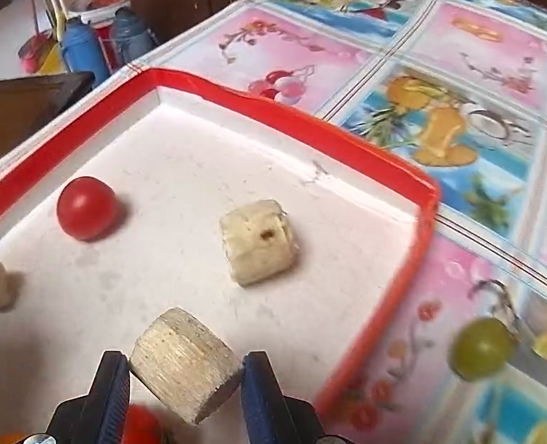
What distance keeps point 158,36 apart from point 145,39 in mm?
134

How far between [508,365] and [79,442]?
0.582 feet

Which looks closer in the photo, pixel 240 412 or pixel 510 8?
pixel 240 412

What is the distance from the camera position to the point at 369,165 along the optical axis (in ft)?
0.710

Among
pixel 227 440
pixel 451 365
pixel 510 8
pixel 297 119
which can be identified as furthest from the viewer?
pixel 510 8

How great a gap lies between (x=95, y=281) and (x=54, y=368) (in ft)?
0.158

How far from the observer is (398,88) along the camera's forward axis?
0.297m

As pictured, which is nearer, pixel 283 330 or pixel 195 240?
pixel 283 330

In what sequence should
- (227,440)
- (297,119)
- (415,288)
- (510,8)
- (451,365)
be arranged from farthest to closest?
(510,8) > (297,119) > (415,288) > (451,365) > (227,440)

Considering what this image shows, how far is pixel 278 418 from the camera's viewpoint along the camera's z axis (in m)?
0.087

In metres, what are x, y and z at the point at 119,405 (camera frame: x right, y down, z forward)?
(-0.037, 0.046, 0.096)

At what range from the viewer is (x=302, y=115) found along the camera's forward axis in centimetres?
22.6

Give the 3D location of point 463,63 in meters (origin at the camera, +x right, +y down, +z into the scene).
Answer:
(0.164, -0.130, 0.323)

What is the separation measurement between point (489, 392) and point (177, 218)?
0.568ft

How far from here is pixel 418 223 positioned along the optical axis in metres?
0.206

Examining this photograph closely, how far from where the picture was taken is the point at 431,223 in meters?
0.181

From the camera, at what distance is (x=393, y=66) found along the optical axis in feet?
1.036

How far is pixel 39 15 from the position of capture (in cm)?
187.4

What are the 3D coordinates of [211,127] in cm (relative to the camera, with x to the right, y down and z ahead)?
(-3.7, -5.9, 26.6)

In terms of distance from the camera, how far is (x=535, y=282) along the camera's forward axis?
0.195m

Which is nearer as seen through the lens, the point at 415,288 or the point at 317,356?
the point at 317,356

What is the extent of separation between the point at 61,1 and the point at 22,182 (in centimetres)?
190.3

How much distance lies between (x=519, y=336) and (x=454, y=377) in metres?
0.042
